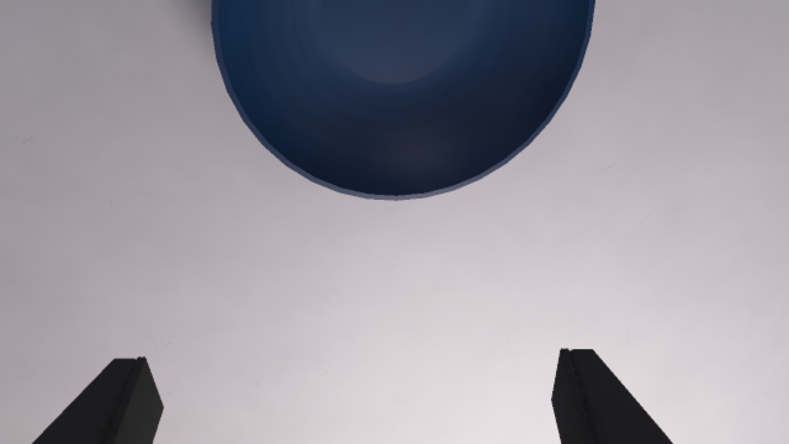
Determine the left-right offset of the spot at pixel <649, 301> from the fingertips. A rough figure will do.
Answer: right by 8in
Which way is the spot at pixel <123, 73> from the fingertips, left or right, and how far? A rough figure will do.
Answer: left by 5in
distance camera the bowl at <398, 85>
A rough figure will do.
Answer: 15in
